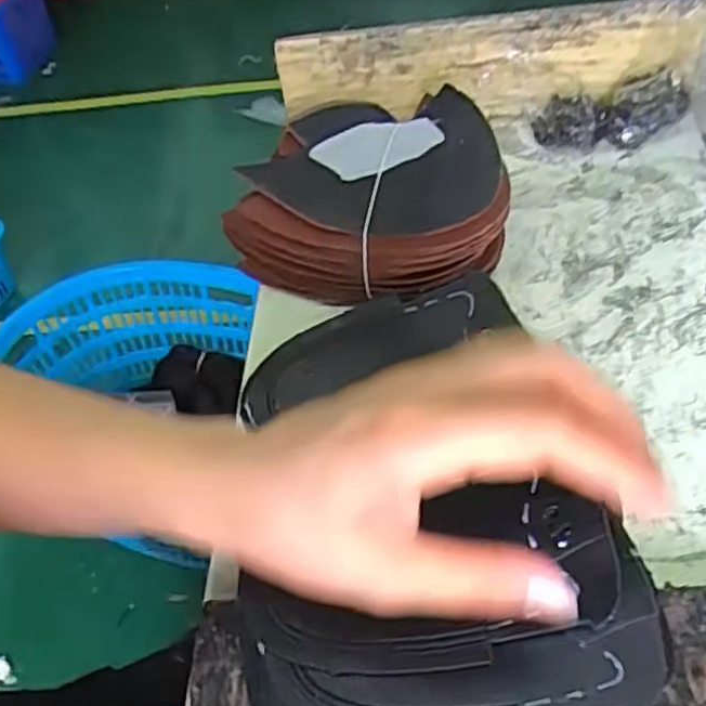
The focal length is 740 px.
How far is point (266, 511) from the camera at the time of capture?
0.242 m

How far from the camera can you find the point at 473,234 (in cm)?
49.5

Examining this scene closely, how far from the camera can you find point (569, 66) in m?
0.668

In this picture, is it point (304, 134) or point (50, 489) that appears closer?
point (50, 489)

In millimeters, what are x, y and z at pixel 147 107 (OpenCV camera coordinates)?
(-696, -820, 2611)

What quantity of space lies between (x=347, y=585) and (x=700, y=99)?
0.544 metres

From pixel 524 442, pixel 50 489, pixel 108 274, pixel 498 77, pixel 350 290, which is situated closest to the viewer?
pixel 524 442

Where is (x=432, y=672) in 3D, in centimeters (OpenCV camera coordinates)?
(3.3, 13.1, 29.3)

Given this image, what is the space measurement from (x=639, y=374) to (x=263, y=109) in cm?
218.6

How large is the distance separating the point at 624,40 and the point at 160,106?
222.3 cm

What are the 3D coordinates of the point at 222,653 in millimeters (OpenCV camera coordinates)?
(-63, 145, 344)

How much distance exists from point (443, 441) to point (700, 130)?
1.724 ft

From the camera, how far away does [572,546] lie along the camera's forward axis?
30.5cm

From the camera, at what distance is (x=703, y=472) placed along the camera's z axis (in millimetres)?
410

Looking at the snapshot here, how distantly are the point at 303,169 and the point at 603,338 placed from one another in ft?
0.802

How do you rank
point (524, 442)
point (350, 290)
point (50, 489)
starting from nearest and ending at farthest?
point (524, 442), point (50, 489), point (350, 290)

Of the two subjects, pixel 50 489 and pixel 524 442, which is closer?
pixel 524 442

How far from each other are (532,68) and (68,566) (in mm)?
1075

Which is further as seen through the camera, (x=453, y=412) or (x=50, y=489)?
(x=50, y=489)

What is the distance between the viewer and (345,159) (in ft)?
1.779

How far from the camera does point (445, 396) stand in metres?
0.230

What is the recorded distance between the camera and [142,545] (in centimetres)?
123.6

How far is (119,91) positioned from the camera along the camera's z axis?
2.586m
